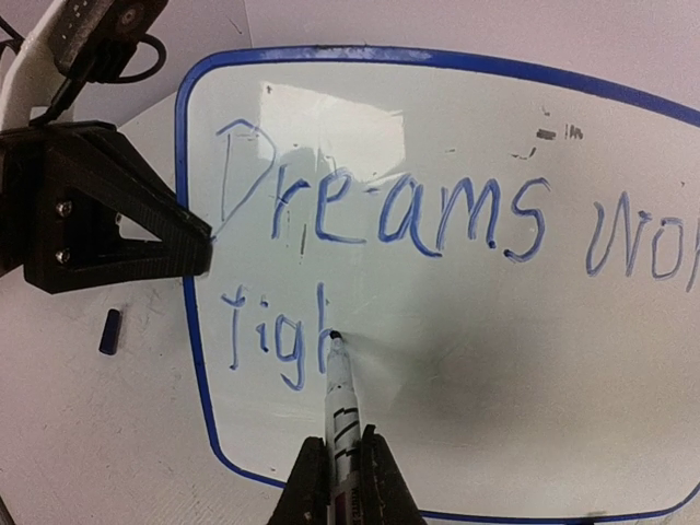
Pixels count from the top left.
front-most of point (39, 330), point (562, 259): point (562, 259)
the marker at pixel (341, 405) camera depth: 10.7 cm
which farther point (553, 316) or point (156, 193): point (156, 193)
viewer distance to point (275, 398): 15.9 cm
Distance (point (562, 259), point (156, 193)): 15.5 cm
